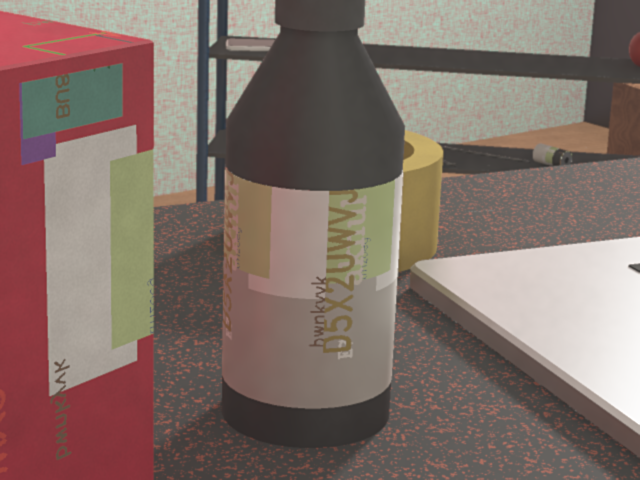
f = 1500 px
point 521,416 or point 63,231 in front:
Point 63,231
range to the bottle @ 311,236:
0.489 meters
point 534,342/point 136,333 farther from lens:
Point 534,342
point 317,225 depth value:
0.488 meters
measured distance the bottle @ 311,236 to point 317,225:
0.004 meters
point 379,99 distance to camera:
0.494 meters
